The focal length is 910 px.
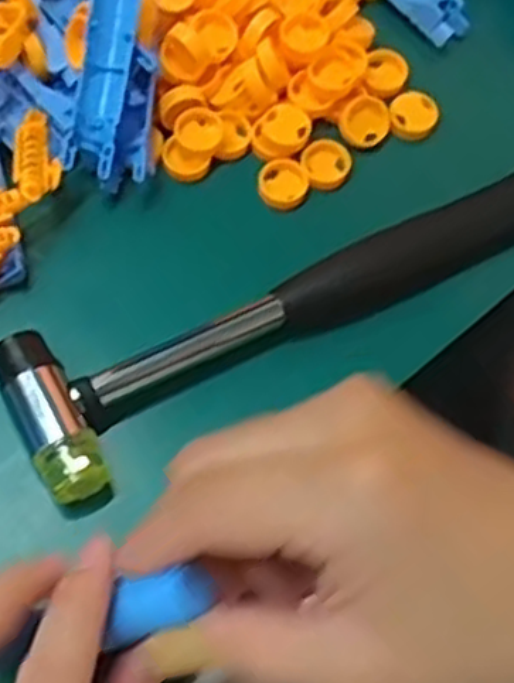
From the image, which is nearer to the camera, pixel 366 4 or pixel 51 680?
pixel 51 680

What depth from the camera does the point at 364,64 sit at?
0.395 metres

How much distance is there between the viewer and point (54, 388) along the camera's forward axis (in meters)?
0.319

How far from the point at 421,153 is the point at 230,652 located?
246mm

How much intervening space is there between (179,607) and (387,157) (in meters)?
0.229

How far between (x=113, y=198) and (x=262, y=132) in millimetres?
66

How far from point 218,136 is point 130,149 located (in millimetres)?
38

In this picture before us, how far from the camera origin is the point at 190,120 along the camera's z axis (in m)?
0.378

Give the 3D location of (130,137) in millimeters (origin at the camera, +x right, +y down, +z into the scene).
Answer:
(-50, -79, 365)

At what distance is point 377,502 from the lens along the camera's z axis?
0.672 ft

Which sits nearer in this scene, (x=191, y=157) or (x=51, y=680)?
(x=51, y=680)

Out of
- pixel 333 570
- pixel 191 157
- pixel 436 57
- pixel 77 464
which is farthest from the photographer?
pixel 436 57

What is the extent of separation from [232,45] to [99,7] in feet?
0.190

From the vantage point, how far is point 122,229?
0.367 m

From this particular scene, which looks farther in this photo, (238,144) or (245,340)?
(238,144)

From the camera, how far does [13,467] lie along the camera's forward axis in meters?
0.328

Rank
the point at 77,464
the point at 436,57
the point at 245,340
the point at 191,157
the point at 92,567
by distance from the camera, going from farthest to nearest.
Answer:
1. the point at 436,57
2. the point at 191,157
3. the point at 245,340
4. the point at 77,464
5. the point at 92,567

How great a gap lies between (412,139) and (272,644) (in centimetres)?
24.0

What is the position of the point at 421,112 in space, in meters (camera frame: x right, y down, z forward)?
(0.066, -0.093, 0.397)

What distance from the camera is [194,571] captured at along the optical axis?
235mm

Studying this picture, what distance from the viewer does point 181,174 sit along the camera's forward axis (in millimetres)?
379

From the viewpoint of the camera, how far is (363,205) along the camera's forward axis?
0.389 meters

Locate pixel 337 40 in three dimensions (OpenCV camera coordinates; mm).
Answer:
(32, -123, 397)
